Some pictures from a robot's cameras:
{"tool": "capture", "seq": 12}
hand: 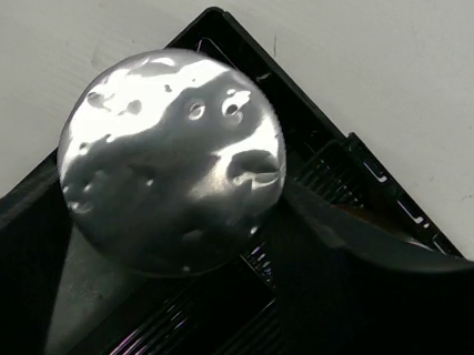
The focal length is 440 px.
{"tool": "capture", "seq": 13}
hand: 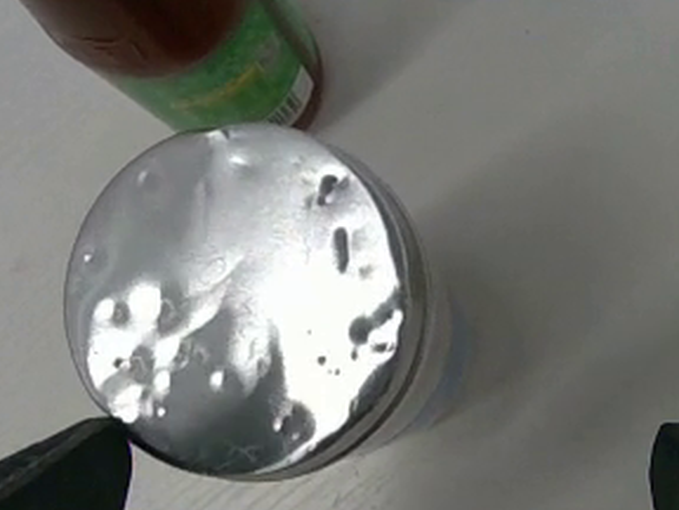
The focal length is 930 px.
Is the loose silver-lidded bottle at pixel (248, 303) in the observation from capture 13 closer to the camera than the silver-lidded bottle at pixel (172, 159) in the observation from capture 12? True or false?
false
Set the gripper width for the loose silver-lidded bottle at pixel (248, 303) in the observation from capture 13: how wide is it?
~0.058 m
